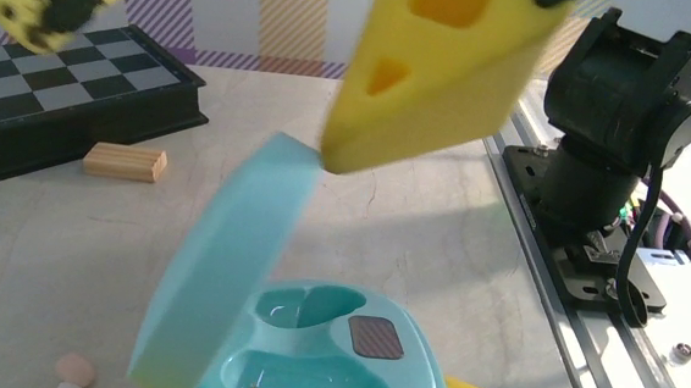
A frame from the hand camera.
the small wooden block span = 0.064 meters
depth reading for the small wooden block = 0.391 meters
